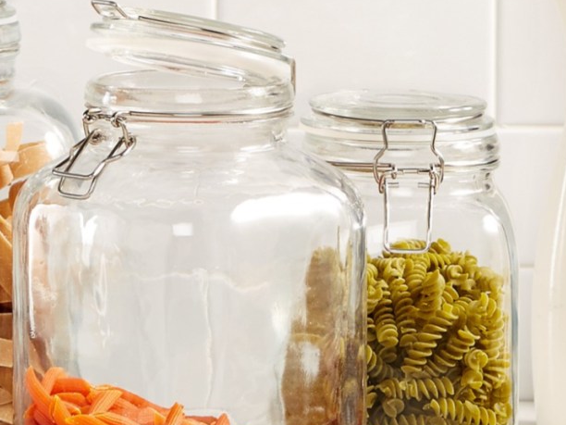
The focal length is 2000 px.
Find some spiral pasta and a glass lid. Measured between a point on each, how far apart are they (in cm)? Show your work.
Spiral pasta: pixel (436, 378), depth ≈ 96.5 cm
Glass lid: pixel (189, 44), depth ≈ 91.6 cm
Gap in the image plane ≈ 19.6 cm
Depth gap = 96.5 − 91.6 = 4.9 cm
Straight-line distance = √(gap in the image plane² + depth gap²) = √(19.6² + 4.9²) = 20.2 cm
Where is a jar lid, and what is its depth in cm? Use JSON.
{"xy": [188, 65], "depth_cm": 92.7}
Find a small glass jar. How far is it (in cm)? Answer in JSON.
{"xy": [189, 314], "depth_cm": 93.8}
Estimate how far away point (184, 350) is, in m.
0.938
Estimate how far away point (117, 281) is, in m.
0.934
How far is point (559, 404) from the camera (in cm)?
113.3
